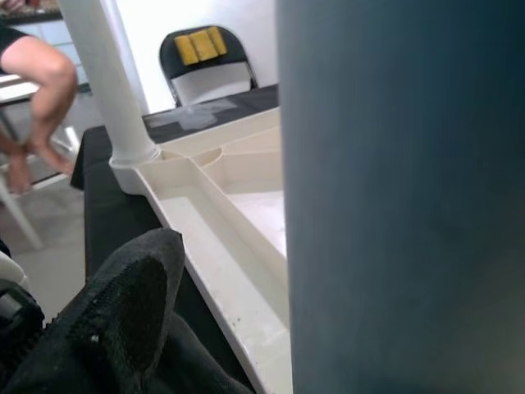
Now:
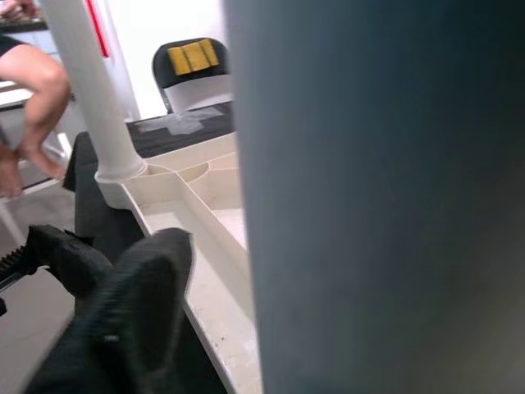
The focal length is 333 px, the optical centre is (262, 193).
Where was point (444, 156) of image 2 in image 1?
out of view
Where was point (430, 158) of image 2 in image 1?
out of view
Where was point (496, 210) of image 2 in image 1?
out of view
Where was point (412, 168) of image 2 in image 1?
out of view
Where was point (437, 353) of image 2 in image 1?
out of view
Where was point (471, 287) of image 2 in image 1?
out of view
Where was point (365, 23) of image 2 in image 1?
out of view
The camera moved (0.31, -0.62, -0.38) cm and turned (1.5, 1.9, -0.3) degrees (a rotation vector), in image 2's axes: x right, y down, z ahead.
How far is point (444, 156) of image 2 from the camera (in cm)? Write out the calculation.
Match in image 1: out of view, so can't triangulate
Depth ≈ 4.4 cm
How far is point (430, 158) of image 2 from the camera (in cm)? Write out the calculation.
Match in image 1: out of view, so can't triangulate
Depth ≈ 4.5 cm
